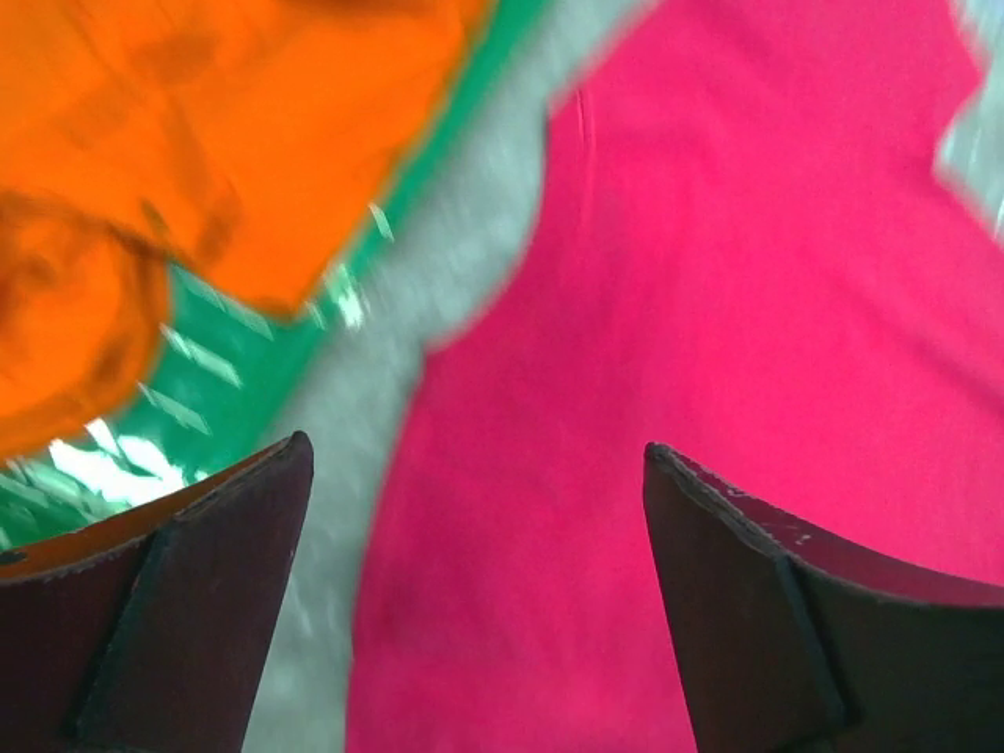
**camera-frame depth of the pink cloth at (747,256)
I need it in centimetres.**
38 cm.

